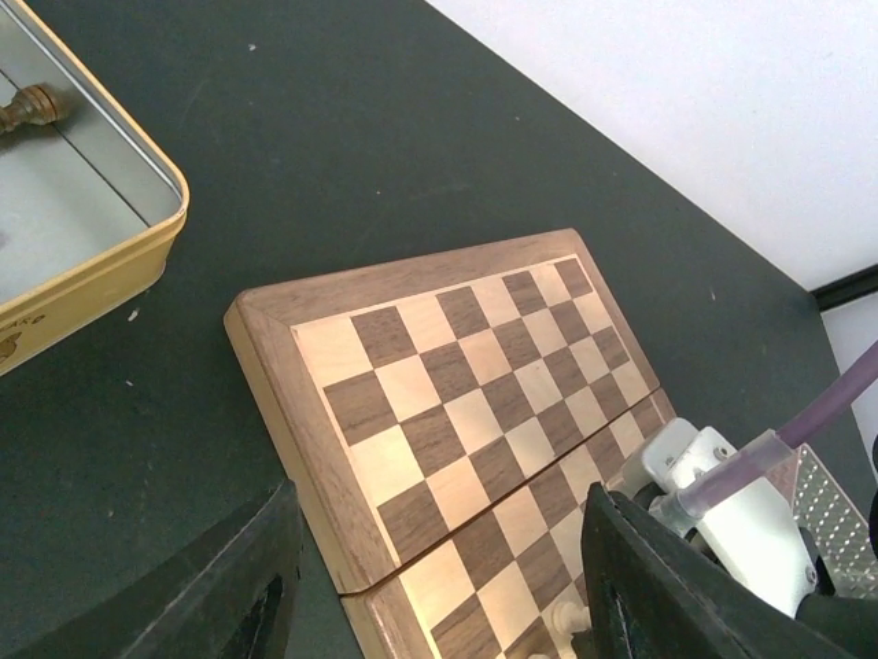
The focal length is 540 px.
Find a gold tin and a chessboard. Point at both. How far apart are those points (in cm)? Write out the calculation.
Gold tin: at (92, 195), depth ≈ 24.7 cm
Chessboard: at (425, 383), depth ≈ 28.8 cm
Difference across the image ≈ 17.8 cm
Depth difference = 28.8 − 24.7 = 4.1 cm
Straight-line distance = √(difference across the image² + depth difference²) = √(17.8² + 4.1²) = 18.3 cm
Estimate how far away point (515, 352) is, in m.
0.338
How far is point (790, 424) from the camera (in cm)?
16.2
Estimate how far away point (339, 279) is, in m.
0.283
